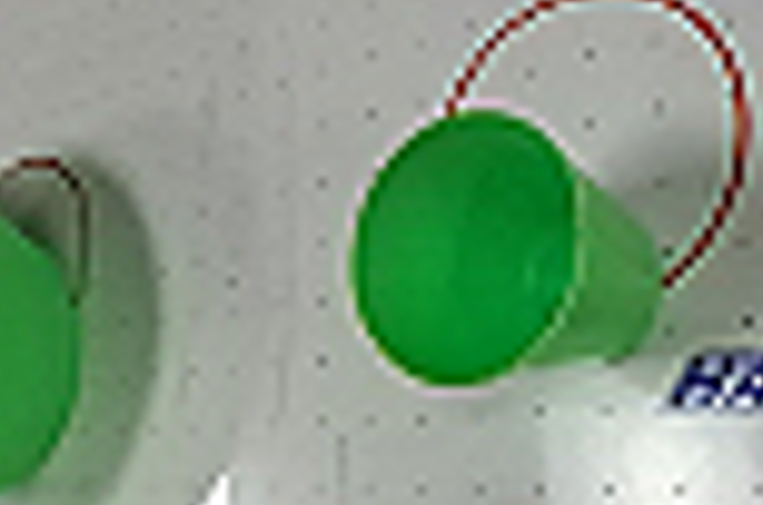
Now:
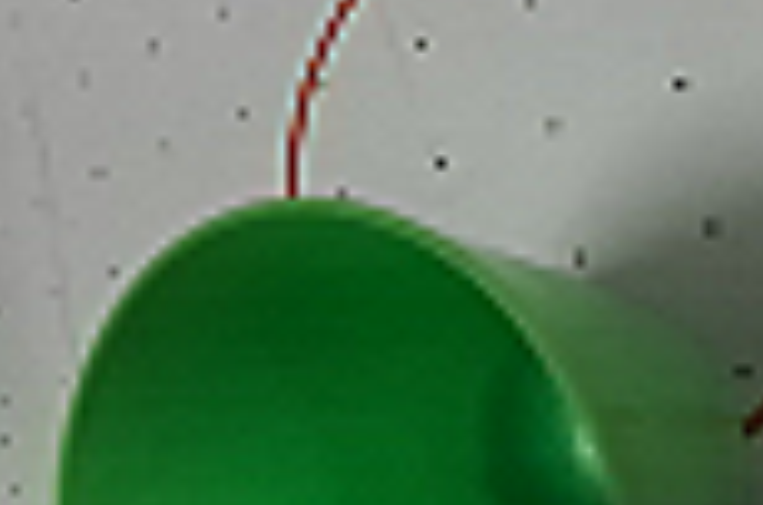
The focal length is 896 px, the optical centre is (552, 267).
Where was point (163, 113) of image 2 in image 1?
[371, 95]
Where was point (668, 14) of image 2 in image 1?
[658, 73]
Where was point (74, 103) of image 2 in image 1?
[314, 84]
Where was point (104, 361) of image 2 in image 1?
[384, 181]
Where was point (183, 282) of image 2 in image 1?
[428, 146]
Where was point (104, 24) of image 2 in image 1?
[342, 40]
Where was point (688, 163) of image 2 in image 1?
[656, 148]
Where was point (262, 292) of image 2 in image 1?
[454, 160]
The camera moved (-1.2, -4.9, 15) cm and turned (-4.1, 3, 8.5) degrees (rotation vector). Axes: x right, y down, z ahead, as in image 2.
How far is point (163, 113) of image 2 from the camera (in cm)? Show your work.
Same point in image 1: (371, 95)
Lens distortion: small
With the camera's turn undone = (371, 95) rotated by (4.1, -3, -8.5) degrees = (289, 58)
Disparity in x = 289 - 163 = 126 px
Pixels from centre = 289 - 552 = -263 px
Depth = (focal length * move right - pixels from centre * move ahead) / disparity = (896 * (-1.2) - (-263) * 15) / 126 = (-1075.2 - (-3945)) / 126 = 2869.8 / 126 = 22.8 cm
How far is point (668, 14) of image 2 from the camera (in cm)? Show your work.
Same point in image 1: (658, 73)
Lens distortion: small
With the camera's turn undone = (658, 73) rotated by (4.1, -3, -8.5) degrees = (577, -5)
Disparity in x = 577 - 668 = -91 px
Pixels from centre = 577 - 552 = 25 px
Depth = (focal length * move right - pixels from centre * move ahead) / disparity = (896 * (-1.2) - 25 * 15) / (-91) = (-1075.2 - 375) / (-91) = -1450.2 / (-91) = 15.9 cm
